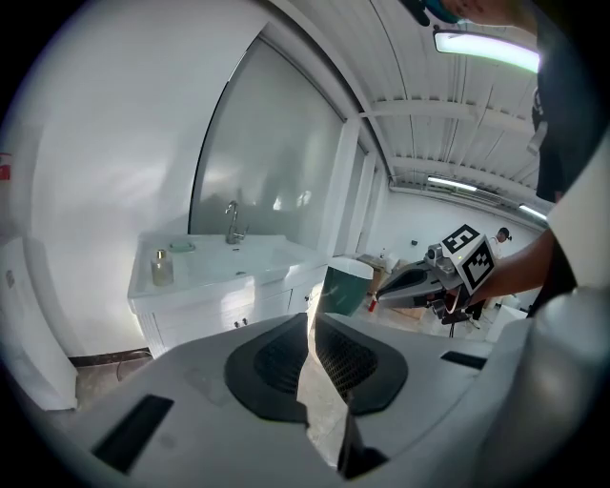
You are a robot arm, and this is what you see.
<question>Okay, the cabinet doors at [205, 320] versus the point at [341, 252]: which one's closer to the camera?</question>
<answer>the cabinet doors at [205, 320]</answer>
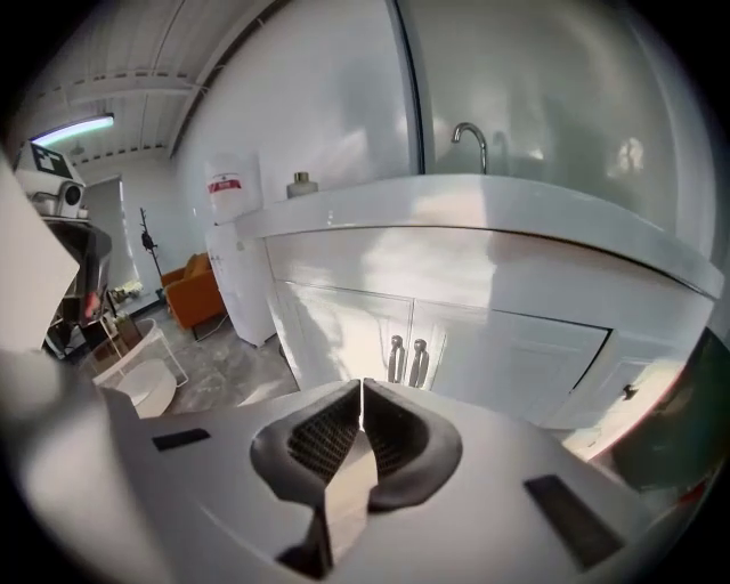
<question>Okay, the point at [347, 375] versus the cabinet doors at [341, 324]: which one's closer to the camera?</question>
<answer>the cabinet doors at [341, 324]</answer>
